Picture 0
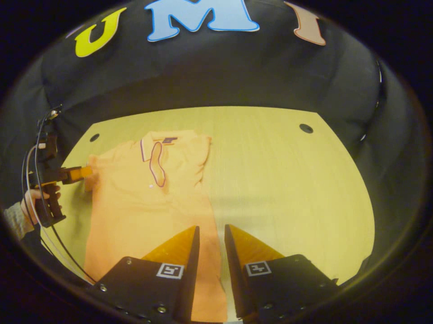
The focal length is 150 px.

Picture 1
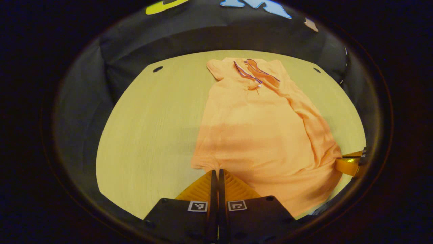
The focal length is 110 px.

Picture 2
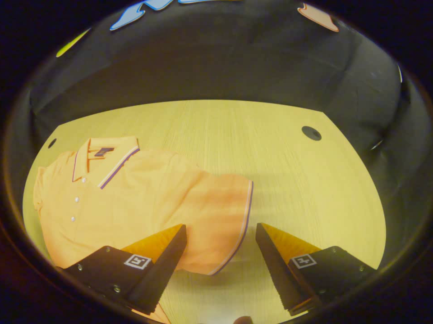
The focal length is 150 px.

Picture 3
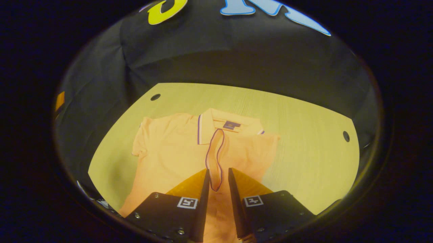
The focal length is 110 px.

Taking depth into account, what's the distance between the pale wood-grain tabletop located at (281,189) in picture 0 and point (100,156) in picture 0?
It's about 53.1 centimetres.
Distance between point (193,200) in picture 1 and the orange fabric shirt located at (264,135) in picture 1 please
Around 15.8 centimetres.
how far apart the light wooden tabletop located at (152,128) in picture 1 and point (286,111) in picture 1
30.2 centimetres
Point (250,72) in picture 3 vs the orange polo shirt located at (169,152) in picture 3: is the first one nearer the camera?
No.
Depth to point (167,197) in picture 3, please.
Close to 6.3 centimetres.
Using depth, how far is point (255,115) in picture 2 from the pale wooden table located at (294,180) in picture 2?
Best guess: 19.6 centimetres.
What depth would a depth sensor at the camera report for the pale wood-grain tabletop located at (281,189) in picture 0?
I'd estimate 27.2 centimetres.
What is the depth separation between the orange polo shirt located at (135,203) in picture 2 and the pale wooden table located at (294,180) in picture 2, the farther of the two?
That's about 2.4 centimetres.
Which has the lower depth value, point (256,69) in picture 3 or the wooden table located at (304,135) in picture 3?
The wooden table located at (304,135) in picture 3 is closer.
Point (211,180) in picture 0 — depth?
29.8 centimetres from the camera.
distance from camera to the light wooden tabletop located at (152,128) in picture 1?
Estimated at 21.7 centimetres.
